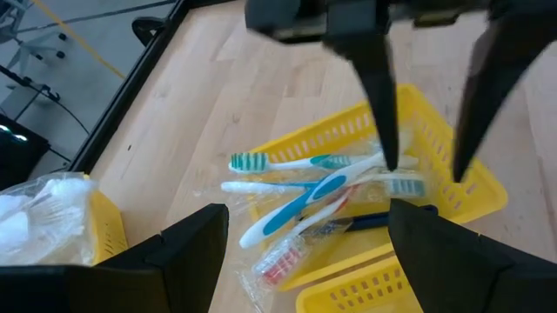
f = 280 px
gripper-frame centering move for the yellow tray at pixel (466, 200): Right 0.110m, then down 0.032m.
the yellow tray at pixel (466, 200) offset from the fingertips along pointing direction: 0.066m.
